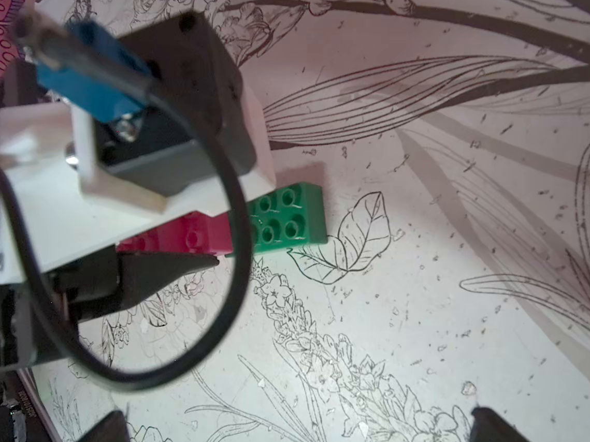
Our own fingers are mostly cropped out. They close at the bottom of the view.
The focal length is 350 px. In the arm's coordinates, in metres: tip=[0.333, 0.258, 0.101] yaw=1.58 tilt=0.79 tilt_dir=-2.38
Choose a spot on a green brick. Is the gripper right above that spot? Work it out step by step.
Green brick: pixel (287, 211)
Going straight down, the gripper lands at: (406, 358)
Offset right in the picture: about -0.057 m
Offset up in the picture: about 0.069 m
Picture right, in the arm's axes = (cos(yaw), sin(yaw)) = (cos(1.58), sin(1.58)) = (-0.009, 1.000)
Picture up, in the arm's axes = (-sin(yaw), cos(yaw)) = (-1.000, -0.009)
Move = offset right * picture right + offset up * picture up = -0.057 * (-0.009, 1.000) + 0.069 * (-1.000, -0.009) = (-0.068, -0.058) m
Goal = tip + move = (0.333, 0.258) + (-0.068, -0.058) = (0.265, 0.200) m
Distance to move = sqrt((-0.068)^2 + (-0.058)^2) = 0.089 m
Lined up (within 0.02 m)? 0.089 >= 0.02, so no
